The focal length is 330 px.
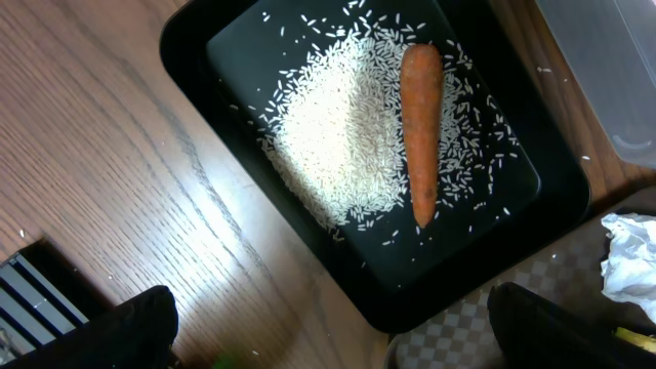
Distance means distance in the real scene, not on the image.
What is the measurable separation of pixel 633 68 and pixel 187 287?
394 millimetres

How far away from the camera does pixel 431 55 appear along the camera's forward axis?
216 mm

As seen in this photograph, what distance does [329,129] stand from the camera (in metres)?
0.252

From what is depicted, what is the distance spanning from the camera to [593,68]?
0.811 feet

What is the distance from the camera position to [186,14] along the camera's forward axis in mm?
200

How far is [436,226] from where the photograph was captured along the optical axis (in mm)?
273

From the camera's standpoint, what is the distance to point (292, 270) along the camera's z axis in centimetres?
28.3

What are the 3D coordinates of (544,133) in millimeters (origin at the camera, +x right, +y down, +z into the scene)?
(153, -37, 236)

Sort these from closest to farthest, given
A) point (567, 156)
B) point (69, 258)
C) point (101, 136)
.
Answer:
point (567, 156), point (101, 136), point (69, 258)

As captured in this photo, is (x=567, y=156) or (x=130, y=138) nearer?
(x=567, y=156)

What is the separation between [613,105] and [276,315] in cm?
32.1

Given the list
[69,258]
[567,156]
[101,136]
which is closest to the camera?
[567,156]

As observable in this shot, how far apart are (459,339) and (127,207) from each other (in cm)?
30.6

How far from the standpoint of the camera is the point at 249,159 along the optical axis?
245 millimetres

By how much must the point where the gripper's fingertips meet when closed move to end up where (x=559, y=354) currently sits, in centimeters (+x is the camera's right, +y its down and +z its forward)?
(4.5, -0.1, -3.2)

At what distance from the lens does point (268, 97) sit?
24.6cm

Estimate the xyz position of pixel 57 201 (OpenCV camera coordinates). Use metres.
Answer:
(-0.219, 0.013, 0.264)

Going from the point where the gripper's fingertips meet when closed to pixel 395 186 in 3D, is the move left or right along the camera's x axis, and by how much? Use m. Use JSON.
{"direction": "right", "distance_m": 0.052}

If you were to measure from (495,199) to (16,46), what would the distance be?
37.7 centimetres

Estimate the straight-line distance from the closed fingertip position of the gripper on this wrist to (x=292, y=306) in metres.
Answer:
0.211

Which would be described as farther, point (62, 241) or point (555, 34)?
point (62, 241)

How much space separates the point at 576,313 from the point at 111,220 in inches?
16.03

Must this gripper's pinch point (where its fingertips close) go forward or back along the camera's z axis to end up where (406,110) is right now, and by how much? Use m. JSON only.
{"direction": "forward", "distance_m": 0.138}

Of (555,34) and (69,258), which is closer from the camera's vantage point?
(555,34)

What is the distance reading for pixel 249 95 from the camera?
0.805 ft

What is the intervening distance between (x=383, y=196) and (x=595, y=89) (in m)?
0.180

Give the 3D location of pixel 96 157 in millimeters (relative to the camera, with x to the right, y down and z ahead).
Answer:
(-182, -22, 257)
